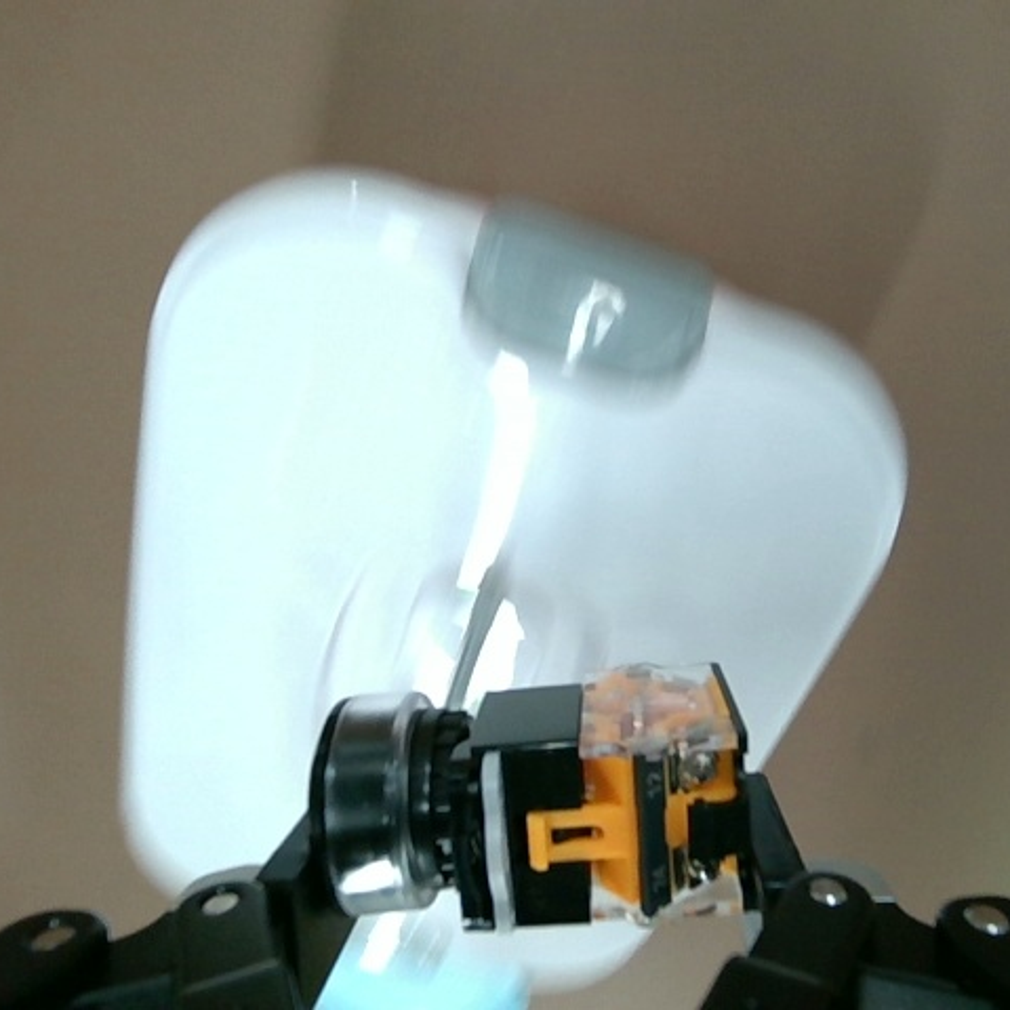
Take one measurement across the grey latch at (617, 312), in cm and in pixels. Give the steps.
Real size ≈ 6.7 cm
Edge pixels: (471, 264), (704, 342)
Apparent size = √((704 − 471)² + (342 − 264)²) = 246 px
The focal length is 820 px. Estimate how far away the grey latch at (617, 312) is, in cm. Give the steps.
Depth = focal length × real size ÷ apparent size = 820 × 6.7 ÷ 246 = 22.3 cm
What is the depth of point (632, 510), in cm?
26.1
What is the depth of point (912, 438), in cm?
41.2
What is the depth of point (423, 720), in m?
0.13
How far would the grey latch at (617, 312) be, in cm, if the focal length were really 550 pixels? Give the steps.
Depth = focal length × real size ÷ apparent size = 550 × 6.7 ÷ 246 = 15.0 cm
